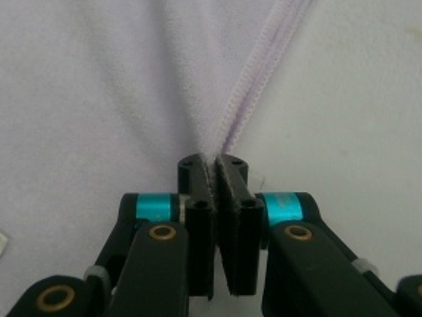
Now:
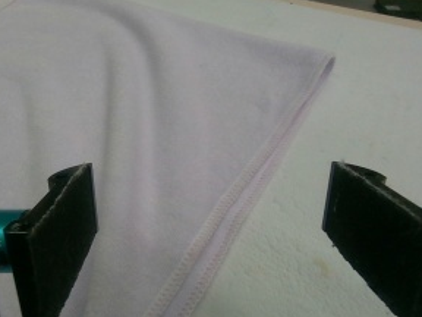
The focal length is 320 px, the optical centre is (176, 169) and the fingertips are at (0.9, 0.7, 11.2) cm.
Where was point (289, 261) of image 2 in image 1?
[375, 34]
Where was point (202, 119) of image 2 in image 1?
out of view
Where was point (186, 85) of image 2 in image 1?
out of view
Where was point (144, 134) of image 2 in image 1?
out of view
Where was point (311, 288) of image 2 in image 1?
[404, 54]
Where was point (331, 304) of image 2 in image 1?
out of view
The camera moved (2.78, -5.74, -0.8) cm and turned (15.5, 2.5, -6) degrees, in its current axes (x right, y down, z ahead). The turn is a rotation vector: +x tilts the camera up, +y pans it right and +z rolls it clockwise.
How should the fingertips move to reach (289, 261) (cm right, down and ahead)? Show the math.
In image 1: (375, 34)
Lens distortion: small
Corrected for the turn = (375, 34) rotated by (-15.5, -2.5, 6) degrees = (352, 148)
Disparity in y = 148 - 261 = -113 px
Pixels from centre = 148 - 169 = -21 px
Depth = (focal length * move down - pixels from centre * move ahead) / disparity = (320 * (-5.74) - (-21) * (-0.8)) / (-113) = (-1836.8 - 16.8) / (-113) = -1853.6 / (-113) = 16.4 cm
Right of the camera = (x - centre x) * depth / focal length = (289 - 176) * 16.4 / 320 = 5.8 cm
Down from the camera = (y - centre y) * depth / focal length = (261 - 169) * 16.4 / 320 = 4.7 cm
From the fingertips = (right, down, depth) - fingertips = (5.8, 4.7, 16.4) - (0.9, 0.7, 11.2) = (4.9, 4.0, 5.2) cm
If I closed now, would that point be between the fingertips? no
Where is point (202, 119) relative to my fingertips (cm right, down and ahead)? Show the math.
In image 1: out of view, so can't triangulate
Depth by eye ~ 23.7 cm
Right of the camera = (x - centre x) * depth / focal length = (202 - 176) * 23.7 / 320 = 1.9 cm
Down from the camera = (y - centre y) * depth / focal length = (119 - 169) * 23.7 / 320 = -3.7 cm
From the fingertips = (right, down, depth) - fingertips = (1.9, -3.7, 23.7) - (0.9, 0.7, 11.2) = (1.0, -4.4, 12.5) cm
If I closed now, would that point be between the fingertips? no
